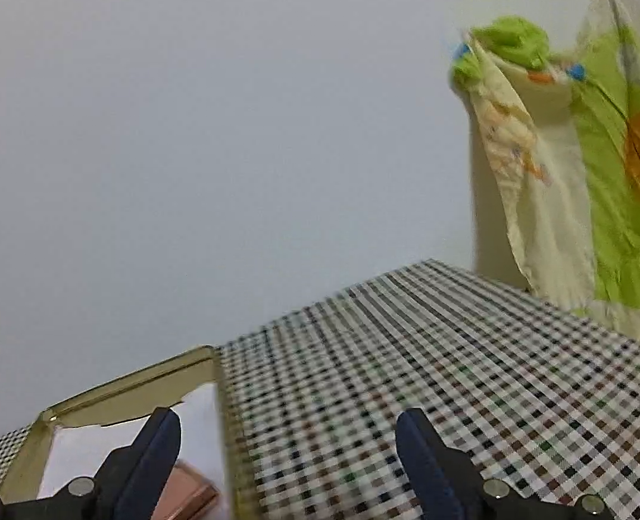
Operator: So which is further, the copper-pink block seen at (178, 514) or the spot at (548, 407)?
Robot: the spot at (548, 407)
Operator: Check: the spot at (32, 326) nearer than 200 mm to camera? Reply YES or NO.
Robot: NO
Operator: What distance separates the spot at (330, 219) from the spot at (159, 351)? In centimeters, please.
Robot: 25.1 cm
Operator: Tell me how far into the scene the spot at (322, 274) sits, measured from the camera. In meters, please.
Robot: 0.436 m
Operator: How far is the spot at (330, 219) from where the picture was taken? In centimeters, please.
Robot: 42.7 cm
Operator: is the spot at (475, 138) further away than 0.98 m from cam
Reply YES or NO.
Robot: NO
